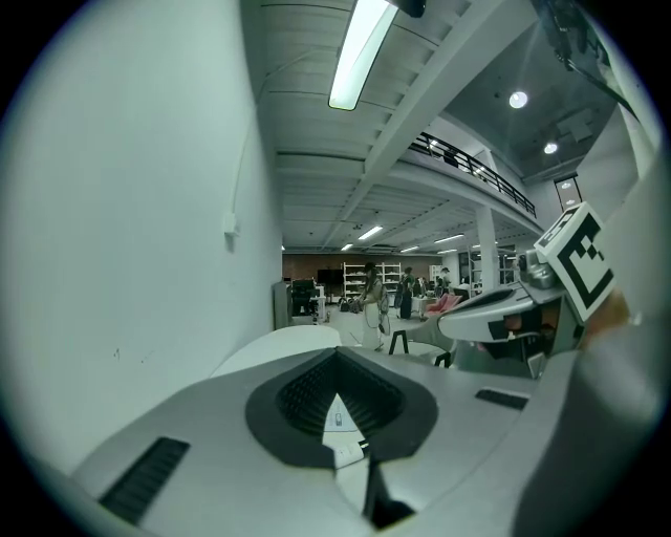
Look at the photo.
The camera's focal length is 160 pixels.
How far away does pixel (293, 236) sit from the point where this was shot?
The depth is 4.712 metres.

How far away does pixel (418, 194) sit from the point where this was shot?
The depth is 2.782 metres.

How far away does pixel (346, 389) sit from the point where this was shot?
The depth is 0.089 metres.

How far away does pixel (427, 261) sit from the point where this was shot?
The depth is 5.081 metres.

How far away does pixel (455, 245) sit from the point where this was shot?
The depth is 4.592 metres.

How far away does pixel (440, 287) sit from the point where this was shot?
The depth is 4.332 metres.

